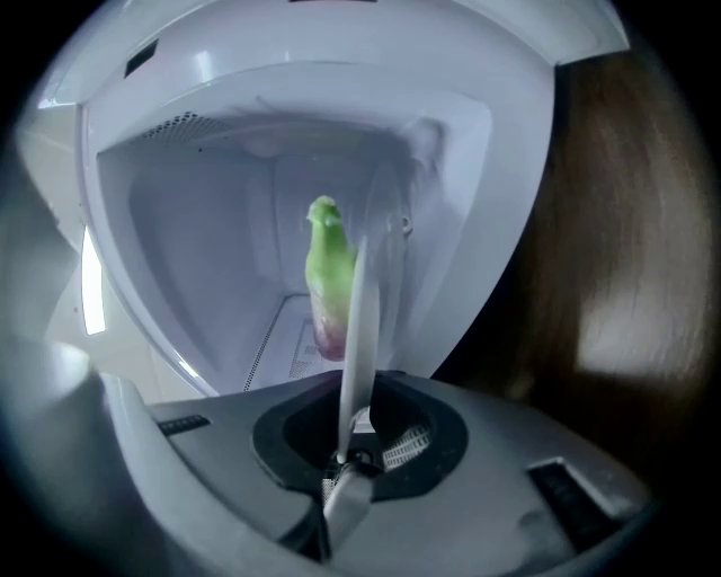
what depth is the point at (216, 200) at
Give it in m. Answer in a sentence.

The z-distance from the camera to the point at (216, 200) is 0.128 m.

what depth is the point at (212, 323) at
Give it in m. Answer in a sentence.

The z-distance from the camera to the point at (212, 323) is 0.141 m.

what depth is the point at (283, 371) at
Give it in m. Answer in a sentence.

The z-distance from the camera to the point at (283, 371) is 0.238 m.

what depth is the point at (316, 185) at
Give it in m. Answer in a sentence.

The z-distance from the camera to the point at (316, 185) is 0.253 m.

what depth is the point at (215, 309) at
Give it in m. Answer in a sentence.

The z-distance from the camera to the point at (215, 309) is 0.148 m.

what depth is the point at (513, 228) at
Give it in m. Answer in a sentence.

The z-distance from the camera to the point at (513, 228) is 0.053 m.

